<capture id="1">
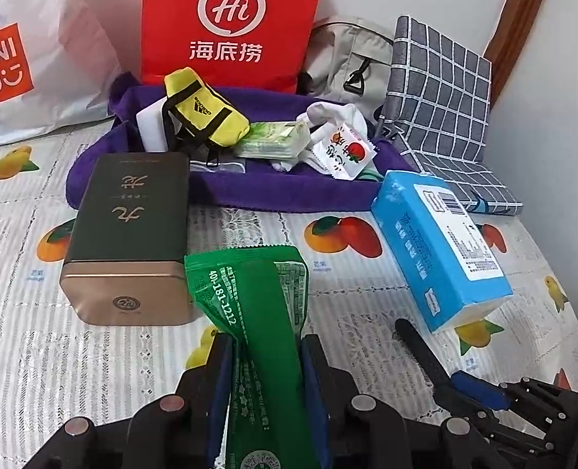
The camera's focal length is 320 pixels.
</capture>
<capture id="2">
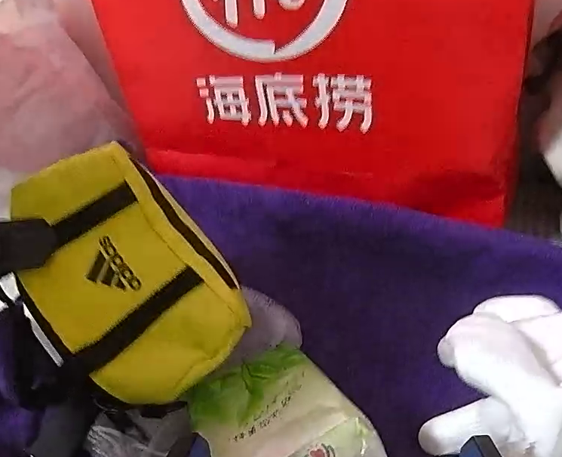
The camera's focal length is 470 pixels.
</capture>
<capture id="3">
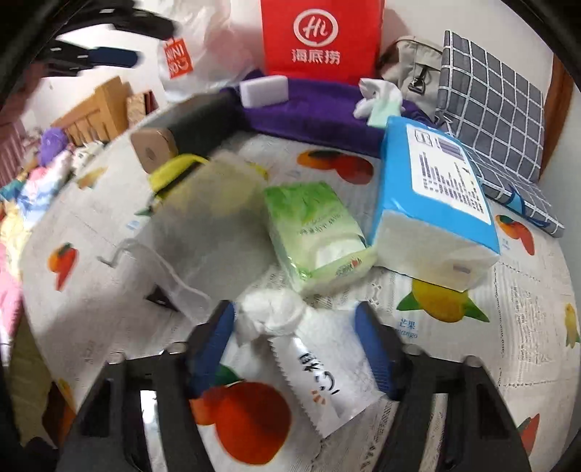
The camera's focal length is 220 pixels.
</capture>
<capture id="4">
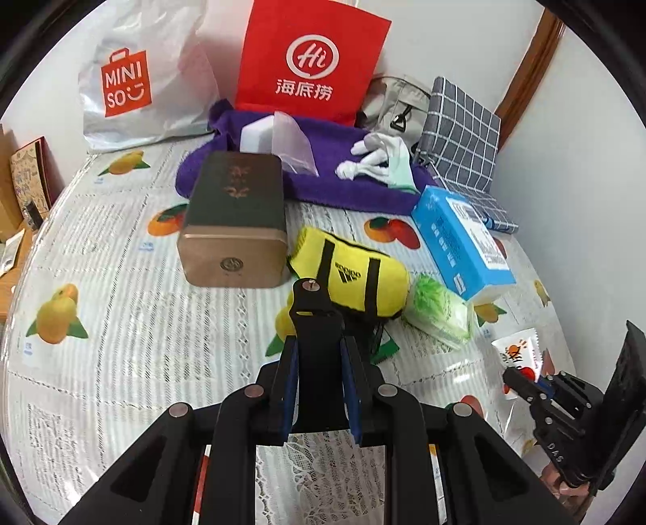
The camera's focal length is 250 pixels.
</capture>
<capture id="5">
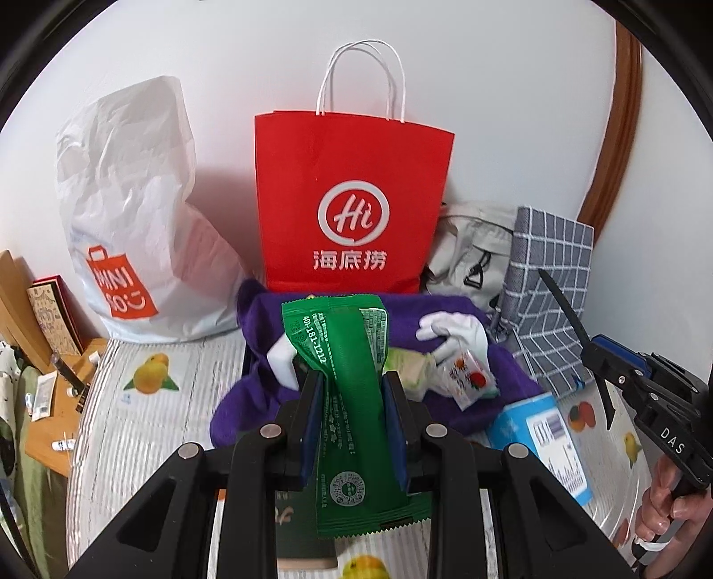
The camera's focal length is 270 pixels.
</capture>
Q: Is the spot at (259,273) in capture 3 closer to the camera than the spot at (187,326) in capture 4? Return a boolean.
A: true
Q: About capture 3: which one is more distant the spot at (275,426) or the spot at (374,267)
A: spot at (374,267)
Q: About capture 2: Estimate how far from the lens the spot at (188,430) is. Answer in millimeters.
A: 186
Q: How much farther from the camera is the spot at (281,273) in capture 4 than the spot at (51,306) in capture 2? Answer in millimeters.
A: 43
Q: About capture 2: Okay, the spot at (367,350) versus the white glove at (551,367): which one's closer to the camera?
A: white glove at (551,367)
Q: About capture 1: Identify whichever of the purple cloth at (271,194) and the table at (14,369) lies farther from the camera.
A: purple cloth
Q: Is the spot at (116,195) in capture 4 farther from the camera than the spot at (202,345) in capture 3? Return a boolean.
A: true
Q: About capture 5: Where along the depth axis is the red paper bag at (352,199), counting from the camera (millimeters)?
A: 297
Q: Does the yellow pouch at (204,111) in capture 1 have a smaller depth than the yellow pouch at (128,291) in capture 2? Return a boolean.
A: false
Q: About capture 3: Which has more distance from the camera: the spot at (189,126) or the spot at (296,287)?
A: spot at (189,126)
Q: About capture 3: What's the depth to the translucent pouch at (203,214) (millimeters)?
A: 133
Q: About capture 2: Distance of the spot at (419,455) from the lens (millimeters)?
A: 164
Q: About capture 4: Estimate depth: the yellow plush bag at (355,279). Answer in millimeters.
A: 217
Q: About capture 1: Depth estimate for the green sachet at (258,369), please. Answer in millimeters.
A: 108
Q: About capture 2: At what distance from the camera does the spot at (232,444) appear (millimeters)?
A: 145
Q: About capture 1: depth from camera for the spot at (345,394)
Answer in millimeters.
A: 82
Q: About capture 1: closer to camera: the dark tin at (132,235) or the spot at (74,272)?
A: spot at (74,272)
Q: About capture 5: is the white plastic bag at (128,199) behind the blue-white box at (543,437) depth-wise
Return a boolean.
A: false
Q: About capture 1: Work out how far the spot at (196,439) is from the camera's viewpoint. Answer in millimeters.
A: 63
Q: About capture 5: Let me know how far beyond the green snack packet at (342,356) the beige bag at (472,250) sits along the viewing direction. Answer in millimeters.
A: 267
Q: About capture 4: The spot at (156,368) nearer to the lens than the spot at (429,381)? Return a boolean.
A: true
